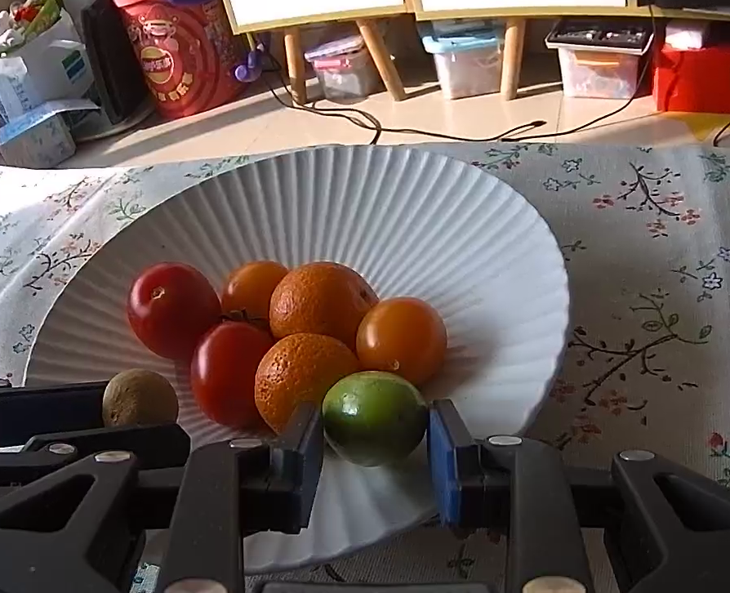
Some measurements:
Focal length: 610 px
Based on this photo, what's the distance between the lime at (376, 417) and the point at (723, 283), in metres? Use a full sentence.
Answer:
The lime at (376, 417) and the point at (723, 283) sit about 0.165 metres from each other.
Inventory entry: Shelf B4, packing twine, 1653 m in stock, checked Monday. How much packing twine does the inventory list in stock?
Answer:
The inventory lists 1653 m of packing twine.
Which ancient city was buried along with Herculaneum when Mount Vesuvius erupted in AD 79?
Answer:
Pompeii was buried along with Herculaneum in that eruption.
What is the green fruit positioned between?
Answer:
The two gripper jaws
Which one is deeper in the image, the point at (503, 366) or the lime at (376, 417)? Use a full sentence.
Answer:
Between the lime at (376, 417) and the point at (503, 366), the more distant from the lens is the point at (503, 366).
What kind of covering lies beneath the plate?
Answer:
A floral-patterned tablecloth
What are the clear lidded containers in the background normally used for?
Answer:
They are normally used for storing and organising household items.
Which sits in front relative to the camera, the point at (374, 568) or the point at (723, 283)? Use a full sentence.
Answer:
Comparing how far the point at (374, 568) and the point at (723, 283) are from the camera, the nearer is the point at (374, 568).
